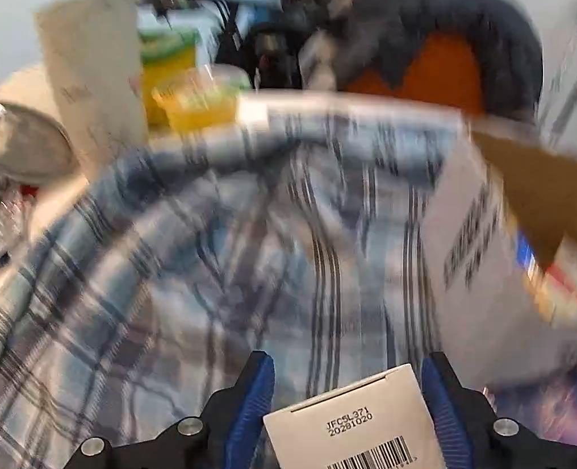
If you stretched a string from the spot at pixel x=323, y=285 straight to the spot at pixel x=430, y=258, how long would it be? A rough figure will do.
7cm
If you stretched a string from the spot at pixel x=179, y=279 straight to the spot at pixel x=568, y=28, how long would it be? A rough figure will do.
167cm
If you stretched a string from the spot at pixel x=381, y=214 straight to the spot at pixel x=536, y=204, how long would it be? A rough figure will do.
12cm
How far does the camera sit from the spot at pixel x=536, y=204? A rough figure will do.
20cm
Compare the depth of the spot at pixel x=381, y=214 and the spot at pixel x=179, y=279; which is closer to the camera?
the spot at pixel x=179, y=279
